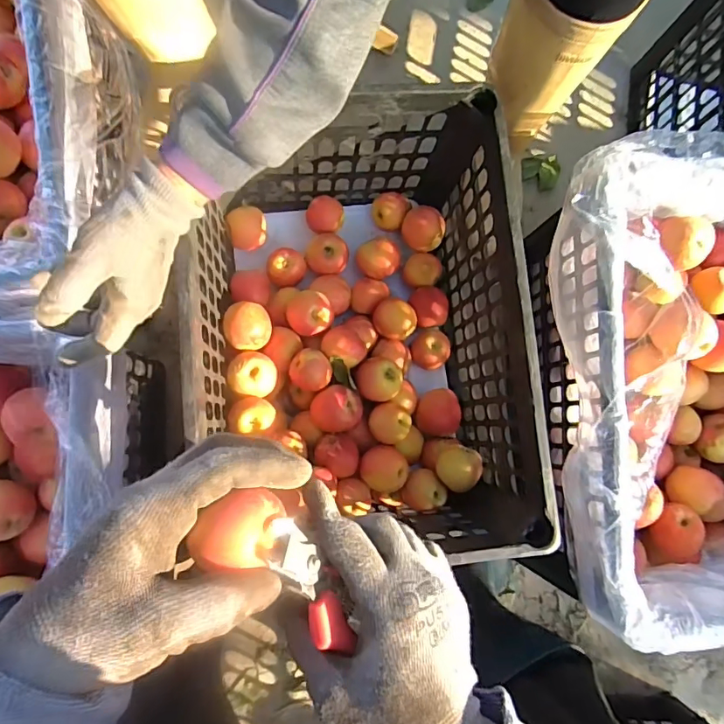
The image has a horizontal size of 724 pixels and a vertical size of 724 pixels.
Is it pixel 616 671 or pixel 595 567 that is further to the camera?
pixel 616 671

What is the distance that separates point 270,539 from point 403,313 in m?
0.453

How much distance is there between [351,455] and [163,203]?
0.386 metres

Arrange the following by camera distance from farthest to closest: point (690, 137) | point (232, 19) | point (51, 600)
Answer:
point (690, 137), point (232, 19), point (51, 600)

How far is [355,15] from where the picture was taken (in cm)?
30.1

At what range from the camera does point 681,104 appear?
704 millimetres

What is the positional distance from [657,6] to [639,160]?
0.634 meters

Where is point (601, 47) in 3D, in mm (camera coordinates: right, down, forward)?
(232, -305, 478)

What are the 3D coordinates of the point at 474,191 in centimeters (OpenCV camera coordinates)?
(13.0, -19.8, 57.0)

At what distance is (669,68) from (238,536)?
0.894 metres

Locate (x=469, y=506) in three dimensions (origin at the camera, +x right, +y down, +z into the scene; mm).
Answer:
(136, 182, 620)

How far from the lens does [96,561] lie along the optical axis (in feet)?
0.715

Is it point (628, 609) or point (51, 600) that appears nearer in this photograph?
point (51, 600)

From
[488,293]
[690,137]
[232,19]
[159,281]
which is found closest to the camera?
[232,19]

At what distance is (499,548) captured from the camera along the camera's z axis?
1.477 feet

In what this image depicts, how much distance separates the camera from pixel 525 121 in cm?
60.1

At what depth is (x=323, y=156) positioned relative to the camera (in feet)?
1.947

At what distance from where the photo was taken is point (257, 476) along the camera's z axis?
9.81 inches

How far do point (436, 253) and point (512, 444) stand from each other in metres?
0.322

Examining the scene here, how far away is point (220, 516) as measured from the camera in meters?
0.245

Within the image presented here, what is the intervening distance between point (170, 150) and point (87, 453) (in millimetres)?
276

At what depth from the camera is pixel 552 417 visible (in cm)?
63.5

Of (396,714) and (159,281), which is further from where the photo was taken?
(159,281)
